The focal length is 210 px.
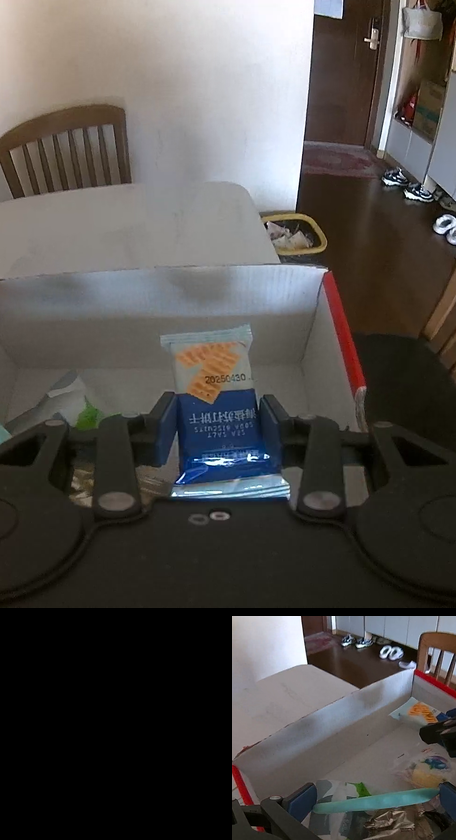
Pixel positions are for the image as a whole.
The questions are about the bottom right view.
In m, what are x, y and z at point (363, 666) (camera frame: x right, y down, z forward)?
(0.186, -0.620, 2.050)

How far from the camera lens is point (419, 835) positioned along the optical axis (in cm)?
18.0

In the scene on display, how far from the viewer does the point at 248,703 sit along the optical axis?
1.466 feet

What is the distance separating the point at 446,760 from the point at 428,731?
0.090 metres

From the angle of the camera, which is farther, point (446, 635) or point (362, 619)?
point (362, 619)

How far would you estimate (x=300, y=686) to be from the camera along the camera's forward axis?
0.474 m

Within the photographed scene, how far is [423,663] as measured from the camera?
2.493 feet

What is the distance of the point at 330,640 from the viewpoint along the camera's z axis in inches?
102.89

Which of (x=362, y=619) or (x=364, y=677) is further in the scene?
(x=362, y=619)

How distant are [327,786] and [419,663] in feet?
2.286

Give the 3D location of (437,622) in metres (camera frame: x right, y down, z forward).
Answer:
(0.788, -0.956, 1.555)

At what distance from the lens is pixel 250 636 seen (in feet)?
3.169

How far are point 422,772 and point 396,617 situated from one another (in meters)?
2.074

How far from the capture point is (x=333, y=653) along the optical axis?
2.323 meters

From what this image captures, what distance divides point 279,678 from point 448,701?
16.23 inches

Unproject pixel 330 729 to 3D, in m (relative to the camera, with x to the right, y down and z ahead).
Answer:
(-0.017, 0.002, 0.253)

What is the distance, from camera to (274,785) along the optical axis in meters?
0.237

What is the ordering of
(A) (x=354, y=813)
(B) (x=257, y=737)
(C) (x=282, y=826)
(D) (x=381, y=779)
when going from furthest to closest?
(B) (x=257, y=737) > (D) (x=381, y=779) > (A) (x=354, y=813) > (C) (x=282, y=826)

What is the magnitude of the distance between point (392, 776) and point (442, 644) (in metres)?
0.616

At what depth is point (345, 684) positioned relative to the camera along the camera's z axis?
464 mm

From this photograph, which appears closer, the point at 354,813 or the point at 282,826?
the point at 282,826

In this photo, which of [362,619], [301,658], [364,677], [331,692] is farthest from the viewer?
[362,619]

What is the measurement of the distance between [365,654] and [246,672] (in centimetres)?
150.7
